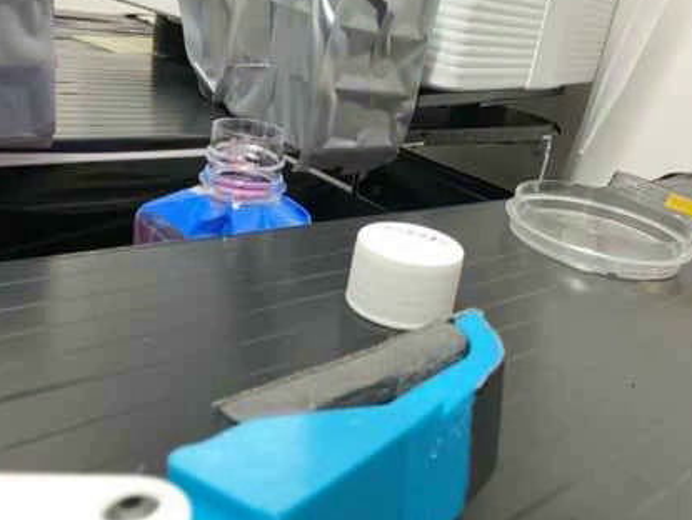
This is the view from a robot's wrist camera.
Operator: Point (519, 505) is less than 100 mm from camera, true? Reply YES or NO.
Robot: NO
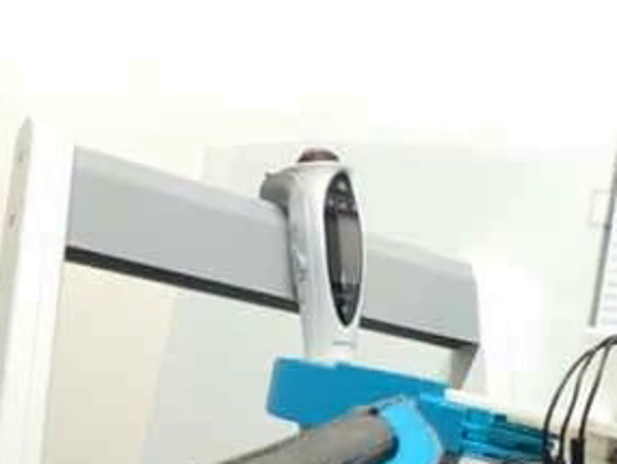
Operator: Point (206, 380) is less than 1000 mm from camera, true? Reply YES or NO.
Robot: YES
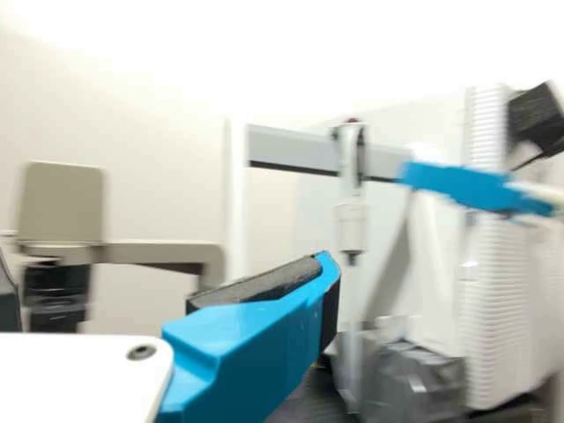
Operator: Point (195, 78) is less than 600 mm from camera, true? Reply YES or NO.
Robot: NO
